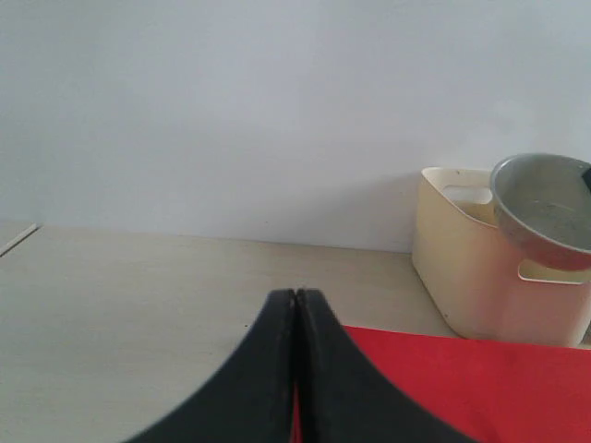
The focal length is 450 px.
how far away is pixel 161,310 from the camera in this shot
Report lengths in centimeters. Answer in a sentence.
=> Pixel 161,310 is at a depth of 51.8 cm.
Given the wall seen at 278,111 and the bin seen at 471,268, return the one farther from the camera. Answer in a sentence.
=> Checking the wall seen at 278,111 against the bin seen at 471,268, the farther from the camera turns out to be the wall.
